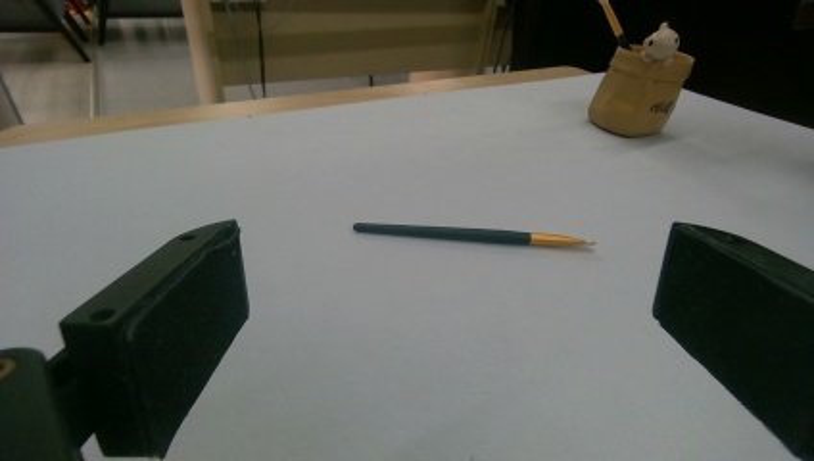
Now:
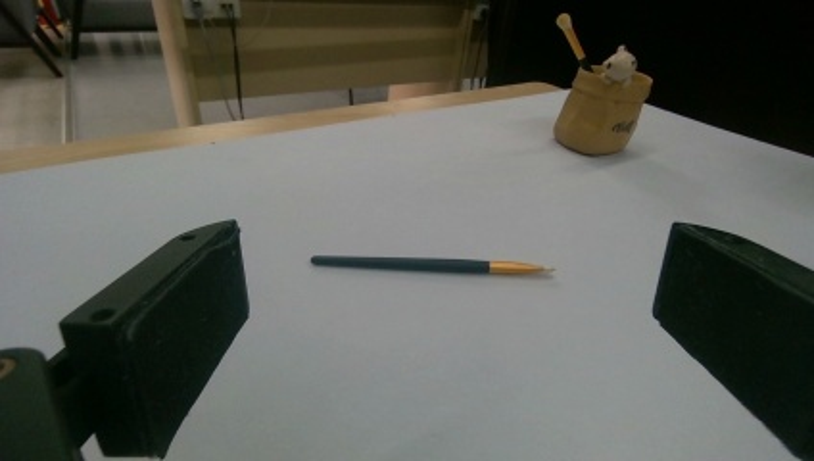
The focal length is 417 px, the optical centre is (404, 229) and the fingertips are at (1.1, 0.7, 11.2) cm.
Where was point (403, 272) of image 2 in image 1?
[443, 242]
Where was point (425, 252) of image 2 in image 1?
[464, 223]
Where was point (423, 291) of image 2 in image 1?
[464, 259]
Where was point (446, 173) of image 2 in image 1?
[480, 150]
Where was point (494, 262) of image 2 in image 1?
[535, 233]
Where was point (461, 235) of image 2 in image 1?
[499, 208]
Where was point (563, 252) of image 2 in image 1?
[599, 228]
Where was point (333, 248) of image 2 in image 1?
[370, 217]
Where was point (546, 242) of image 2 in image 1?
[585, 218]
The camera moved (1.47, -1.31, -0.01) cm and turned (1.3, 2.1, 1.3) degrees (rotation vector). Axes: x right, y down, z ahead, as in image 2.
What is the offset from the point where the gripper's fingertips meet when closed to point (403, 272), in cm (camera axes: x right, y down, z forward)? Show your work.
In image 1: (443, 242)
Lens distortion: small
With the camera's turn undone = (443, 242) rotated by (-1.3, -2.1, -1.3) degrees = (428, 251)
Shift in x = 428 - 403 = 25 px
Pixels from centre = 428 - 404 = 24 px
Depth = (focal length * move right - pixels from centre * move ahead) / shift = (417 * 1.47 - 24 * (-0.01)) / 25 = (612.99 - (-0.24)) / 25 = 613.23 / 25 = 24.5 cm
Right of the camera = (x - centre x) * depth / focal length = (403 - 404) * 24.5 / 417 = -0.1 cm
Down from the camera = (y - centre y) * depth / focal length = (272 - 229) * 24.5 / 417 = 2.5 cm
From the fingertips = (right, down, depth) - fingertips = (-0.1, 2.5, 24.5) - (1.1, 0.7, 11.2) = (-1.2, 1.8, 13.3) cm
Would closing now pinch that exact spot? no
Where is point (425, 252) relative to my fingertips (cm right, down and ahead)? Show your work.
In image 1: (464, 223)
Lens distortion: small
With the camera's turn undone = (464, 223) rotated by (-1.3, -2.1, -1.3) degrees = (448, 231)
Shift in x = 448 - 425 = 23 px
Pixels from centre = 448 - 404 = 44 px
Depth = (focal length * move right - pixels from centre * move ahead) / shift = (417 * 1.47 - 44 * (-0.01)) / 23 = (612.99 - (-0.44)) / 23 = 613.43 / 23 = 26.7 cm
Right of the camera = (x - centre x) * depth / focal length = (425 - 404) * 26.7 / 417 = 1.3 cm
Down from the camera = (y - centre y) * depth / focal length = (252 - 229) * 26.7 / 417 = 1.5 cm
From the fingertips = (right, down, depth) - fingertips = (1.3, 1.5, 26.7) - (1.1, 0.7, 11.2) = (0.2, 0.8, 15.5) cm
Would closing now pinch that exact spot? no
